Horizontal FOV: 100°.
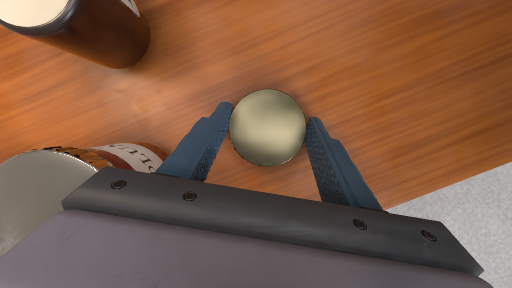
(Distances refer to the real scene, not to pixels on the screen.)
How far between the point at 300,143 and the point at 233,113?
69 mm

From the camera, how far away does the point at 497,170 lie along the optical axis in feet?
2.209

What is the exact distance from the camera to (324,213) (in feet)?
0.246

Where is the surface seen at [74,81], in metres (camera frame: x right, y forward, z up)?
(-0.181, 0.213, 0.062)

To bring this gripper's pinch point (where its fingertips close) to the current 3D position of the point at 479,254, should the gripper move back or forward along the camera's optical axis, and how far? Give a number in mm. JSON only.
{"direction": "forward", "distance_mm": 492}

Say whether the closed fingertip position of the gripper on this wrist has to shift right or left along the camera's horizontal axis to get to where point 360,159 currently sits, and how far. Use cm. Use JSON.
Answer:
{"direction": "right", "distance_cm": 9.4}

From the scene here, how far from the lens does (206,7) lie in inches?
8.12

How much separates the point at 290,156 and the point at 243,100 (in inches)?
2.72

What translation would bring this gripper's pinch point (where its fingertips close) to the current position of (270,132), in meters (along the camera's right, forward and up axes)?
(0.002, -0.004, -0.011)

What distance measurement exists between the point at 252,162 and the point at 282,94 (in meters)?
0.070

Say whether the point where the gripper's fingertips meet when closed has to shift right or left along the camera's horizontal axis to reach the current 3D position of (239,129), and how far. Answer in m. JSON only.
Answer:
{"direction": "left", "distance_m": 0.028}

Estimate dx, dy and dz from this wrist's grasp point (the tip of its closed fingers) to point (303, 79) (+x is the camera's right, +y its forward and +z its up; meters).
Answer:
(0.035, 0.005, 0.042)

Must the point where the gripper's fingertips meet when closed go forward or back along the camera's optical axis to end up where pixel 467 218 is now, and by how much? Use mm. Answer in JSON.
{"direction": "forward", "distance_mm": 481}

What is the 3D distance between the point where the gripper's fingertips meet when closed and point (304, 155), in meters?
0.052

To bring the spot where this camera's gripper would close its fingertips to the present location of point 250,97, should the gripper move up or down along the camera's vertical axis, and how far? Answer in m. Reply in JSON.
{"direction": "up", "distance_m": 0.021}

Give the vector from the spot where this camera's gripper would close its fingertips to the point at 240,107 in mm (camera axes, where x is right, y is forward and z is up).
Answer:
(-27, -6, 12)

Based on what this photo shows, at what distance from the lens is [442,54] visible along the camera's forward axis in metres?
0.209

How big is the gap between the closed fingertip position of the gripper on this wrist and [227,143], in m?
0.048

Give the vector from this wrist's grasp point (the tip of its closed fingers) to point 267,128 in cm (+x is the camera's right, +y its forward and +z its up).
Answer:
(-0.1, -0.4, -0.7)

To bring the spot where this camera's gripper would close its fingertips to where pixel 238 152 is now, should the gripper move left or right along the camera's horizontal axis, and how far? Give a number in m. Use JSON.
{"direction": "left", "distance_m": 0.029}
